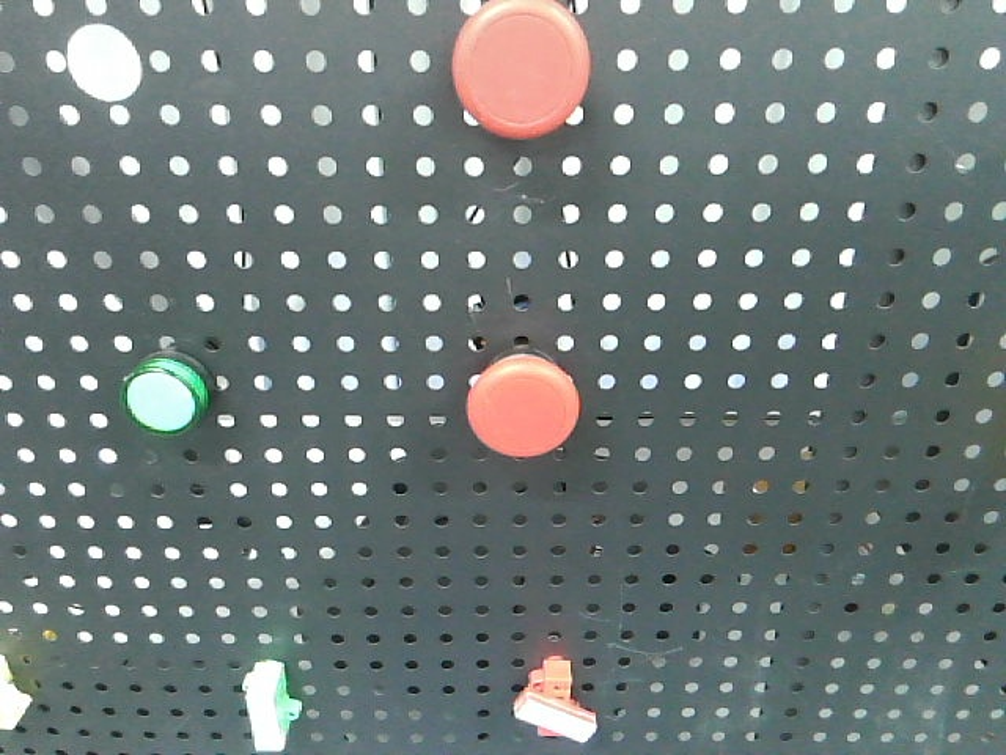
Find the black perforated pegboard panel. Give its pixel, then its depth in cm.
(305, 203), 25.5 cm
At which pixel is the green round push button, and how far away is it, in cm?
(164, 395), 27.3 cm
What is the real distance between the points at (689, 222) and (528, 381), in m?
0.075
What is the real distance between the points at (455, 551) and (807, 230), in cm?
18.2
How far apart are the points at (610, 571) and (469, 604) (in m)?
0.062
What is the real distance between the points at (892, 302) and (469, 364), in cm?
15.1
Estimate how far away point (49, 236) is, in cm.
26.0
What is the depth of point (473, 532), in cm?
31.5
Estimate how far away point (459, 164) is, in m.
0.250
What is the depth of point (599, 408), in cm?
28.9
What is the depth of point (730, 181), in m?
0.254
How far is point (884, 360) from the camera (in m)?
0.282
